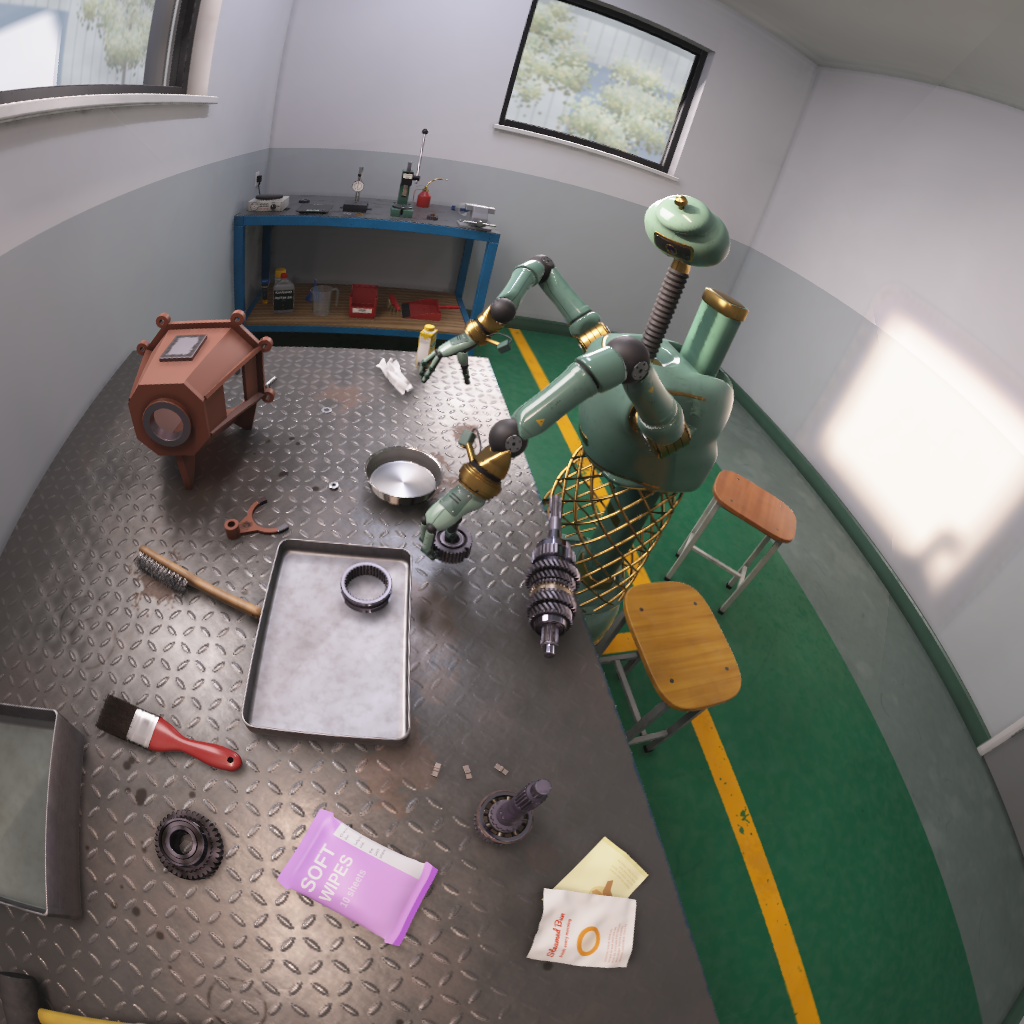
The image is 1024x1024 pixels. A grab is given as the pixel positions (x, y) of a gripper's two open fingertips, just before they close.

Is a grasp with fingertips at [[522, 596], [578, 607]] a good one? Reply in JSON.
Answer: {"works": true}

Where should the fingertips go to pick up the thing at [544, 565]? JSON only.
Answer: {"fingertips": [[523, 591], [578, 598]]}

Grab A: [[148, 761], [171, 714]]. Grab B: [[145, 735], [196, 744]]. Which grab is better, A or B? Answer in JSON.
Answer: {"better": "A", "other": "too_narrow"}

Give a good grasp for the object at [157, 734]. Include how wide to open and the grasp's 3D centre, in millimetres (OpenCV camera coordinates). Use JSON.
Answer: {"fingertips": [[160, 762], [176, 716]], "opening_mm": 70, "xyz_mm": [-443, 293, 467]}

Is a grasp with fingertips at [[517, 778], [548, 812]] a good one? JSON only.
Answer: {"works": true}

